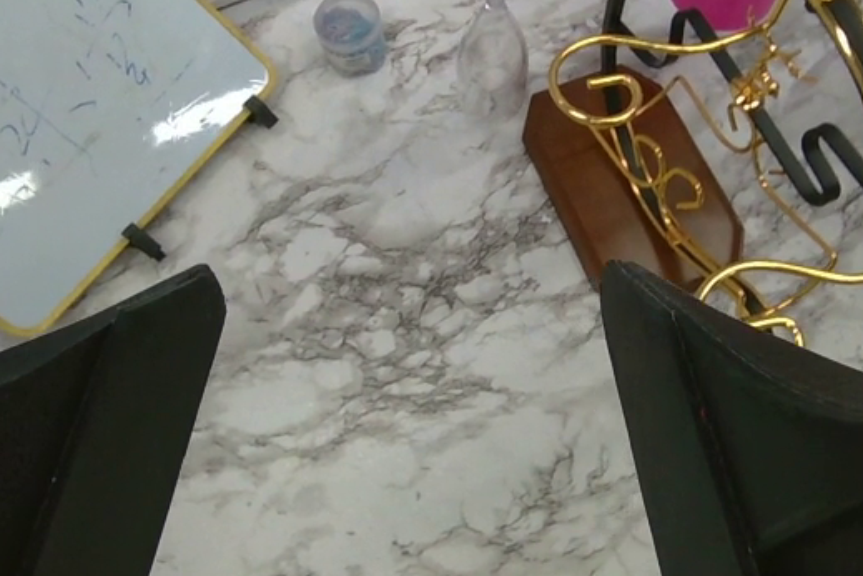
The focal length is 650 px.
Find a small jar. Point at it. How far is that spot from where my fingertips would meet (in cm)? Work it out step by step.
Where the fingertips would meet: at (410, 276), depth ≈ 14.9 cm
Small jar: at (350, 30), depth ≈ 57.0 cm
Ahead = object depth − fingertip depth = 57.0 − 14.9 = 42.1 cm
Right of the fingertips ≈ -7.3 cm
Down from the fingertips ≈ -16.2 cm
Total distance = √(ahead² + right² + down²) = √(42.1² + (-7.3)² + (-16.2)²) = 45.7 cm
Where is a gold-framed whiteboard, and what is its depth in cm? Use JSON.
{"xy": [54, 112], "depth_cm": 50.7}
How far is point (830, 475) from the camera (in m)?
0.064
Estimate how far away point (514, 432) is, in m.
0.499
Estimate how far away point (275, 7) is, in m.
0.644
